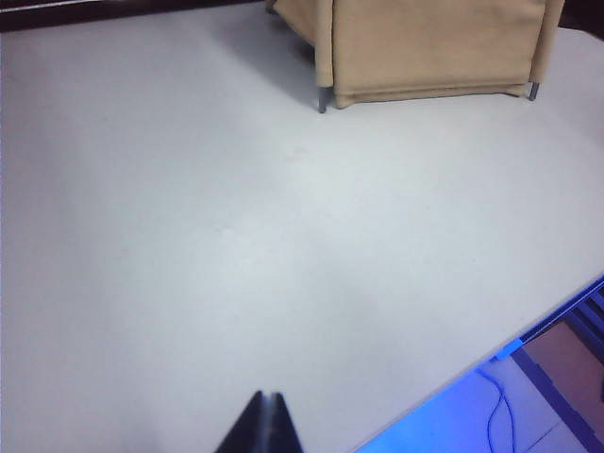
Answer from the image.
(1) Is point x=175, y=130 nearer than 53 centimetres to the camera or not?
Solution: Yes
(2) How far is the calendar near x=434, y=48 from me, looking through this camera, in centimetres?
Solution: Approximately 30.1 centimetres
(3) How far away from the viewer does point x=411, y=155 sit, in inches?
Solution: Approximately 10.9 inches
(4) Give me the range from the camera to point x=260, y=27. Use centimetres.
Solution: Approximately 34.6 centimetres
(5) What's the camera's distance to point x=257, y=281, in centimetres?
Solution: Approximately 19.6 centimetres
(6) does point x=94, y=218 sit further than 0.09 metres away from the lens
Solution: Yes
